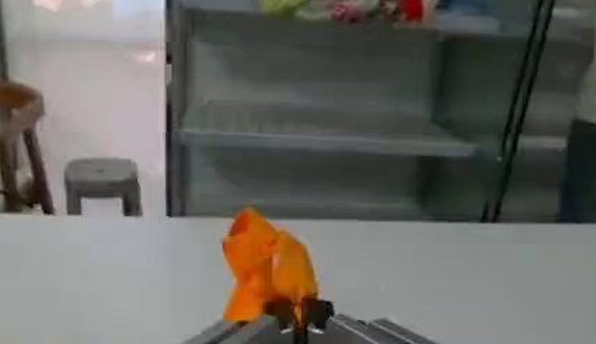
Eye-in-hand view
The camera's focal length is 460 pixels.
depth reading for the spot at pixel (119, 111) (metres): 1.79
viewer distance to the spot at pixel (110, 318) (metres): 0.42
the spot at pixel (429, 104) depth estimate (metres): 1.76
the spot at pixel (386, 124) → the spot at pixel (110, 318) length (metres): 1.30
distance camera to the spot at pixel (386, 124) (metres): 1.60
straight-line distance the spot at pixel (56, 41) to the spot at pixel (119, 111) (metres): 0.34
